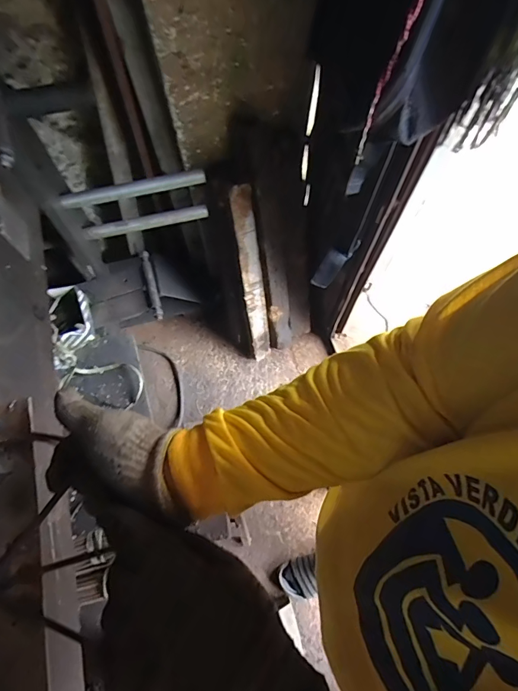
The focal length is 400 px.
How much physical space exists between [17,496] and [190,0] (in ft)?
2.439

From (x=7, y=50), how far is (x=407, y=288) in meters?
0.983

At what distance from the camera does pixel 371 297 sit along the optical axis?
3.460ft

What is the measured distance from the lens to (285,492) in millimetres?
310

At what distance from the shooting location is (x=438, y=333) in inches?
10.31

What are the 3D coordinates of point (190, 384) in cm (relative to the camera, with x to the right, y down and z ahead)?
(-23.3, 13.4, 135.6)

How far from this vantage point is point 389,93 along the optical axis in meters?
0.357

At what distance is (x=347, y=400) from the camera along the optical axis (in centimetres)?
29.1

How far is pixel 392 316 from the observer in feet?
3.534

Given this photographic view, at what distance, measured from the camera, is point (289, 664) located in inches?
10.01

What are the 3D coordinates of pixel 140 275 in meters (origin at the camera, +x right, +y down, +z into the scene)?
(-0.306, -0.180, 1.030)

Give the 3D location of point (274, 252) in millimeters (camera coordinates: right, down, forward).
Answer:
(41, -254, 1082)

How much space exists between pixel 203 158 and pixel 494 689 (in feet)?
3.225

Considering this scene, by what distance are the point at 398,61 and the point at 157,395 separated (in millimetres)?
1163

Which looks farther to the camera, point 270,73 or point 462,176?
point 270,73

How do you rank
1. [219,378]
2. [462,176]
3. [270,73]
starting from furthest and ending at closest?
[219,378]
[270,73]
[462,176]

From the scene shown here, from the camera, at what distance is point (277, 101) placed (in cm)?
85.6

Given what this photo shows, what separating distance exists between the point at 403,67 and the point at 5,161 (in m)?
0.420

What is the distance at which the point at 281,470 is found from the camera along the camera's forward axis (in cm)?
30.3

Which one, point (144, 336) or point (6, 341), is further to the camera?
point (144, 336)

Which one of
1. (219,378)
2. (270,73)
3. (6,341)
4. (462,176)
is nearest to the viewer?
(6,341)

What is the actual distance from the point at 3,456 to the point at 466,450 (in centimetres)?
35.6

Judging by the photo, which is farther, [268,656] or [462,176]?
[462,176]
